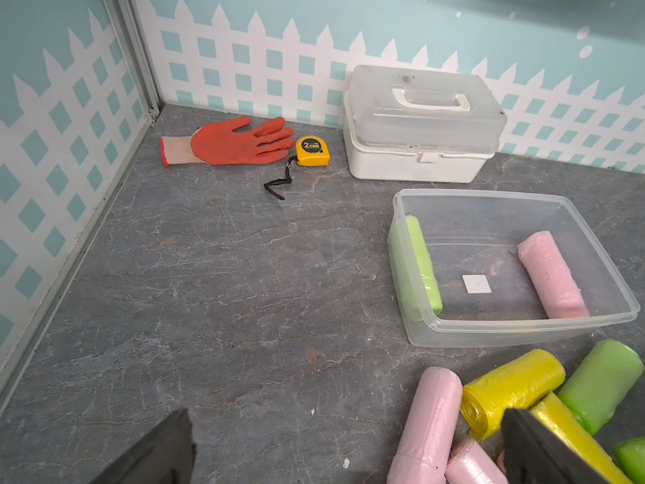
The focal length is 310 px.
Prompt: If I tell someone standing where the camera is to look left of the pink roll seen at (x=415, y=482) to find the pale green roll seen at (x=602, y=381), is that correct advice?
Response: No

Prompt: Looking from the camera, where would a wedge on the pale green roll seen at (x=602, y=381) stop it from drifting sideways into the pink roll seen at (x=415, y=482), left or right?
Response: Left

